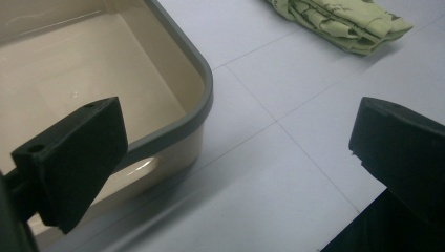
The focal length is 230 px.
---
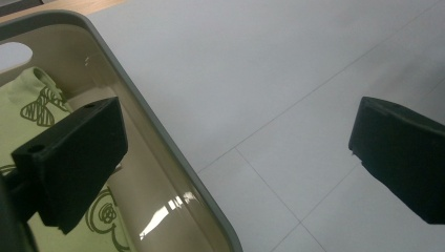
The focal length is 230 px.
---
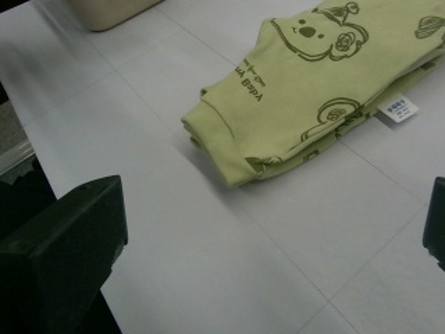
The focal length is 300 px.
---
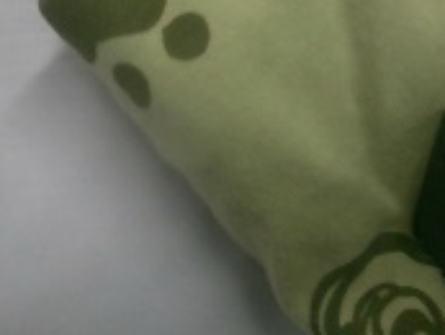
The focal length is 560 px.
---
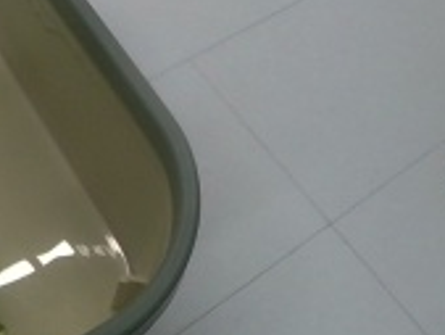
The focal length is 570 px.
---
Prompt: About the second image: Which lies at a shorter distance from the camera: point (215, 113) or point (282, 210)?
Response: point (282, 210)

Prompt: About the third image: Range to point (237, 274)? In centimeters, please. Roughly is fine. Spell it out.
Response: nineteen centimetres

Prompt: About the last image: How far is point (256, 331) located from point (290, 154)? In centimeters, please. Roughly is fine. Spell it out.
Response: seven centimetres

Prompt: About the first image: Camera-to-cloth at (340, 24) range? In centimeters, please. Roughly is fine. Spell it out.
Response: twenty-seven centimetres

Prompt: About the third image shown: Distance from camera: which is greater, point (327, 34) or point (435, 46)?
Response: point (327, 34)

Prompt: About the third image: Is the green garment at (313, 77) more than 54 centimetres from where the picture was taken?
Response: no

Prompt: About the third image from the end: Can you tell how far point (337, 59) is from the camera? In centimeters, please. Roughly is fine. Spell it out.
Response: twenty-four centimetres

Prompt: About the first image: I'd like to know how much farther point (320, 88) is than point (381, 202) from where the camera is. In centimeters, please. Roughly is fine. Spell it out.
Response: six centimetres

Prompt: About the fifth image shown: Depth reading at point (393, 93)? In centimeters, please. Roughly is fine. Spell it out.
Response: twenty-seven centimetres

